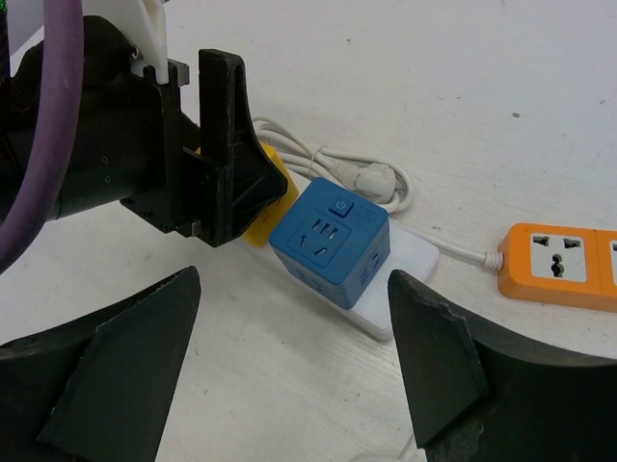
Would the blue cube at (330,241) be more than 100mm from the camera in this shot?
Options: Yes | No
Yes
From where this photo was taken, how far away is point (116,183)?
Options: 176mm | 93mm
176mm
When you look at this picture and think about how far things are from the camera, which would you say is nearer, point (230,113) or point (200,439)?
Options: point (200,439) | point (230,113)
point (230,113)
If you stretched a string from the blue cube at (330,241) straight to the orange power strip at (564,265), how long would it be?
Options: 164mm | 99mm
164mm
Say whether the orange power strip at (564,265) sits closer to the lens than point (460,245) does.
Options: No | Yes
Yes
